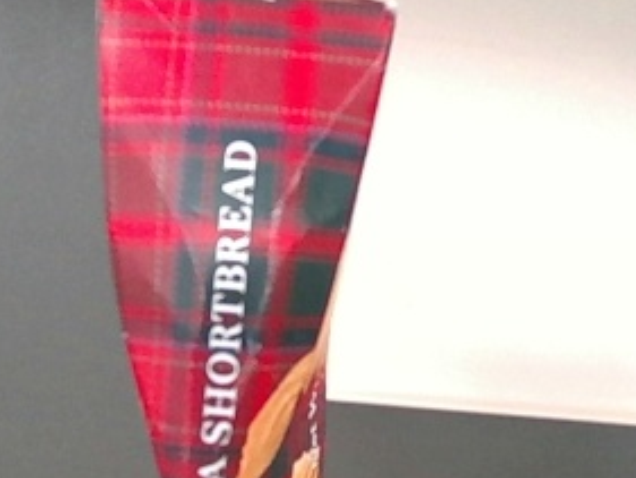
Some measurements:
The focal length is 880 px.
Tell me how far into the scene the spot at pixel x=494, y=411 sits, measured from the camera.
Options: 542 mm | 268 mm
542 mm
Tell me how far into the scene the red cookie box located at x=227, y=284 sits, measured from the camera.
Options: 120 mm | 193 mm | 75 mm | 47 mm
120 mm
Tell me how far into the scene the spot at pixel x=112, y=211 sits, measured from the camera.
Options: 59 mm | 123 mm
123 mm
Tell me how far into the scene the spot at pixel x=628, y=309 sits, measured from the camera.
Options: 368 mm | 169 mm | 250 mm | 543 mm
543 mm
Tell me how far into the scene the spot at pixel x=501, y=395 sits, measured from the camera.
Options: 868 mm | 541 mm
541 mm
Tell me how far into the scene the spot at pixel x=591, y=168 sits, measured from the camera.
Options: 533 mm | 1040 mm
533 mm
